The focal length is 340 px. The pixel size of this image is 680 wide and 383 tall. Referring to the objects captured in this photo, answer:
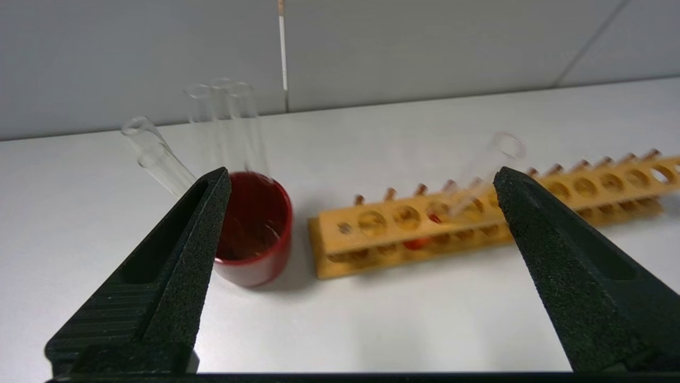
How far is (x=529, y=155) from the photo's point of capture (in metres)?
0.44

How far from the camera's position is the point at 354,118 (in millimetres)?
447

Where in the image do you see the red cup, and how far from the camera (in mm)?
(255, 229), 332 mm

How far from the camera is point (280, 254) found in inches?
11.12

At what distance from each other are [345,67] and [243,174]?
0.19 metres

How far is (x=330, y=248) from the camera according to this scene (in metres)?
0.27

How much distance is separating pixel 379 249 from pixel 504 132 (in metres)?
0.25

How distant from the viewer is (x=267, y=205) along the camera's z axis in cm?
30.8

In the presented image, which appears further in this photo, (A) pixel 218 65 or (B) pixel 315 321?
(A) pixel 218 65

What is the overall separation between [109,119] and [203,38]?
0.539ft

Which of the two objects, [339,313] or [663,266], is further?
[663,266]

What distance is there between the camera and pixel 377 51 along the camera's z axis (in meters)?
0.39

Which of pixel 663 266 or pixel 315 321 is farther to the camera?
pixel 663 266

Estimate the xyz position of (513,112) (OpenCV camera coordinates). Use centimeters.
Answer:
(24.7, -10.6, 47.5)

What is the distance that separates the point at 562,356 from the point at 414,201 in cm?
21.1

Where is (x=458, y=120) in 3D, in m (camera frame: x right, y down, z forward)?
(0.164, -0.092, 0.459)

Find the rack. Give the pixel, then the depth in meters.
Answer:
[478, 213], 0.294 meters

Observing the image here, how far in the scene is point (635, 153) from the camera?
45.4 centimetres

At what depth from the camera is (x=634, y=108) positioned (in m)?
0.50
